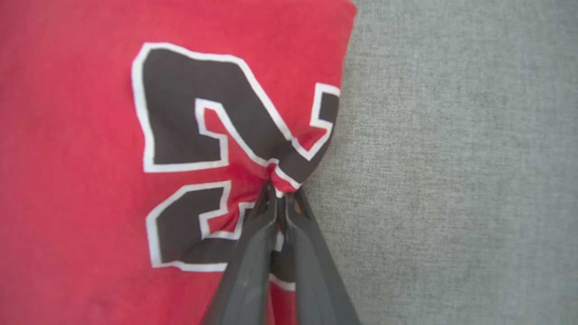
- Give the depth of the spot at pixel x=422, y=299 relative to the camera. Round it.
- I'd estimate 10 centimeters.
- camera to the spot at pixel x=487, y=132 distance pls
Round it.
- It's 9 centimeters away.
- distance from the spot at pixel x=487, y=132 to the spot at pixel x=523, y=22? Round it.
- About 6 centimeters, straight-line.
